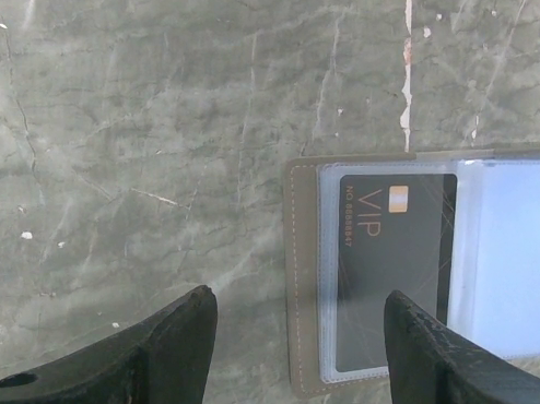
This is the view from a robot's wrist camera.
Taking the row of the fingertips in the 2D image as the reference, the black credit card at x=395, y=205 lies above it.
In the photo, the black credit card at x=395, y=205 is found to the right of the gripper.
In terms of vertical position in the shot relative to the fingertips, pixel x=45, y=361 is further down.
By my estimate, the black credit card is 19.7 centimeters from the camera.
